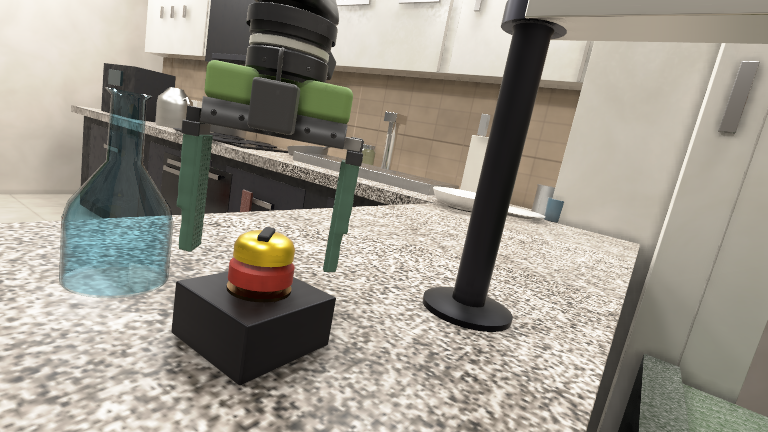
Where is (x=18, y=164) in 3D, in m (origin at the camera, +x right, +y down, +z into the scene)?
(-3.470, -0.489, 3.790)

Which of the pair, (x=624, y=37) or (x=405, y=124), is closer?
(x=624, y=37)

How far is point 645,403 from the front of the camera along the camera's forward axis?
1.011m

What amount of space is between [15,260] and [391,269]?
468 millimetres

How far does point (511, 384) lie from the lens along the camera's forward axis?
14.82 inches

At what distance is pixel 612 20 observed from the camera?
0.404 m

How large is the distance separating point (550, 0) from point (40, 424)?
552 mm

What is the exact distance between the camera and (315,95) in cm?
30.7

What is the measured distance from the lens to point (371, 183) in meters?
1.854

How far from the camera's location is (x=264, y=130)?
0.961 feet

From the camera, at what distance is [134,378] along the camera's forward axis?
29.0cm

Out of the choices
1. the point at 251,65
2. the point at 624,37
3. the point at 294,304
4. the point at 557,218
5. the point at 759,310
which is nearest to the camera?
the point at 251,65

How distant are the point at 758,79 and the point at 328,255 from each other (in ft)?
4.676

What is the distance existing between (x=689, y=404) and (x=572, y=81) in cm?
130.7

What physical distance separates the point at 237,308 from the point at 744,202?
4.740 ft

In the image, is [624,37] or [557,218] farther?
[557,218]

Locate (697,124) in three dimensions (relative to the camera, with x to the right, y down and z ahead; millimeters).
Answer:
(1011, -295, 1287)

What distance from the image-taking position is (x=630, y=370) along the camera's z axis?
4.409 ft

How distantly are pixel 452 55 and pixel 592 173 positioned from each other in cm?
95.9

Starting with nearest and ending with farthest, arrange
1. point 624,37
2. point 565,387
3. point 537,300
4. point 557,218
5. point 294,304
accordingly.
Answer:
point 294,304 < point 565,387 < point 624,37 < point 537,300 < point 557,218

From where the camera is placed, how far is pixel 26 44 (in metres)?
3.624

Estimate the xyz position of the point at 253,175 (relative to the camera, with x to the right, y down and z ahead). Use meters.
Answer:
(-0.755, -0.234, 2.311)

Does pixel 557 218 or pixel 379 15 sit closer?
pixel 557 218
